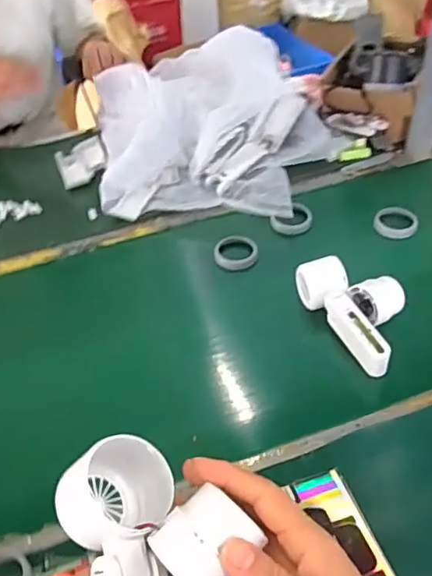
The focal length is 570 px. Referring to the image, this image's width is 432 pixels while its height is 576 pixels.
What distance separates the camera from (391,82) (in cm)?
90.3

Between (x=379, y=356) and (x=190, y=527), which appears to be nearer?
(x=190, y=527)

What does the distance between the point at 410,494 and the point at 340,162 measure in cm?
58.8

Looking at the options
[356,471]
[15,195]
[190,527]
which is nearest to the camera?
[190,527]

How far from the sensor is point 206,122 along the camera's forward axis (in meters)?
0.92

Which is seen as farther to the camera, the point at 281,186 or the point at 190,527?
the point at 281,186

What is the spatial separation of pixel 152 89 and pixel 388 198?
423mm

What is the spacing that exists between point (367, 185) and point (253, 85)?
250 millimetres

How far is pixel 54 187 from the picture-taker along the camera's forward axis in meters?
0.94

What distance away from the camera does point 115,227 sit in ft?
2.85

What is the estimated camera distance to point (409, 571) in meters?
0.46

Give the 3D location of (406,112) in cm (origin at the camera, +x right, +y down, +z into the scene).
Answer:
(29.9, -27.1, 93.9)

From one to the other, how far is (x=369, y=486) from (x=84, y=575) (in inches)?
12.13

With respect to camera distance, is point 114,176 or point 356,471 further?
point 114,176

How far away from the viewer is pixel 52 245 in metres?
0.85

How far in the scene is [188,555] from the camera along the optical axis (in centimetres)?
28.9

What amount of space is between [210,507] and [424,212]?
0.78 m

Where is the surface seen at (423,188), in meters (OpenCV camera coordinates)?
(0.336, -0.158, 0.957)

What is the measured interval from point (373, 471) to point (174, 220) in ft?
1.58

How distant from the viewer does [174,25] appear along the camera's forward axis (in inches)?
103.83

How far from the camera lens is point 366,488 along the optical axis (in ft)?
1.71

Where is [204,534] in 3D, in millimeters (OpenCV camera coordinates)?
(-6, 131, 293)

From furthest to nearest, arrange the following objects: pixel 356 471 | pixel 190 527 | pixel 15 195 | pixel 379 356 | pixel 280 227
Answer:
pixel 15 195
pixel 280 227
pixel 379 356
pixel 356 471
pixel 190 527
